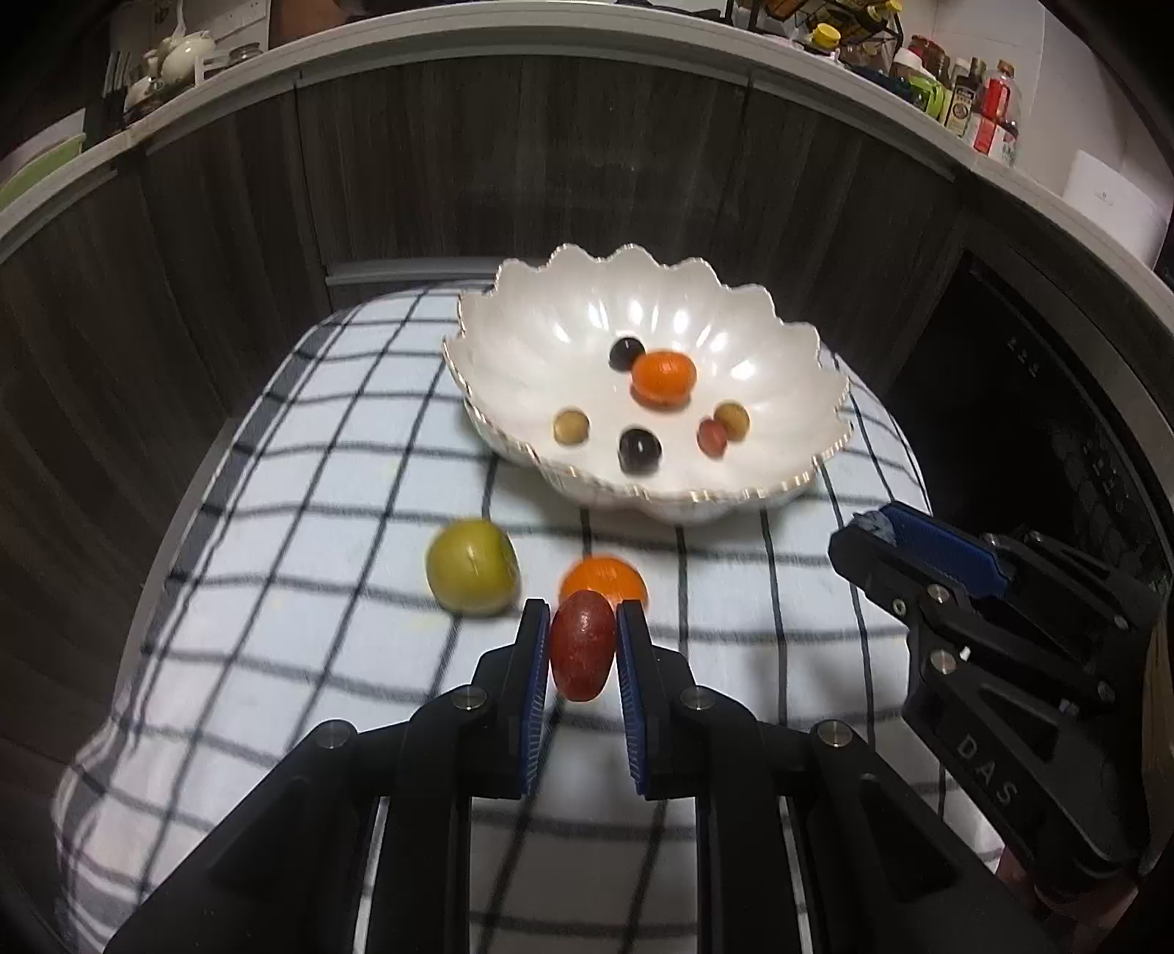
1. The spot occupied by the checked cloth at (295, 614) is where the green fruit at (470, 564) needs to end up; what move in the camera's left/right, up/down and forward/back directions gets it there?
Left by 11.0 centimeters, down by 3.5 centimeters, forward by 0.7 centimeters
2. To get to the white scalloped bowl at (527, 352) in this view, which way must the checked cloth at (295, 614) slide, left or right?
Right
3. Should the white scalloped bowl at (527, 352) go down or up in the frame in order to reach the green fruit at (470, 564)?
Down
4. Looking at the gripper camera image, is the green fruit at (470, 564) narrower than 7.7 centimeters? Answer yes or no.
Yes
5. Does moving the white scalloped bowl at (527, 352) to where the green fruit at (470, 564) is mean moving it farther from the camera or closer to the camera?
Closer
